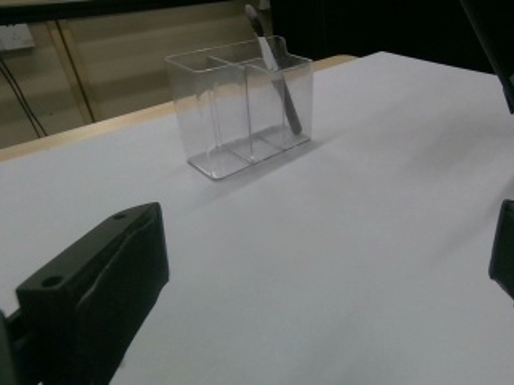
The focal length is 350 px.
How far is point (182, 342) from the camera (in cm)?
18.8
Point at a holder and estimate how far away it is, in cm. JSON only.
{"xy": [243, 103], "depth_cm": 29.9}
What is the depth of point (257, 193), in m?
0.30
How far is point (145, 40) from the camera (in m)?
1.39
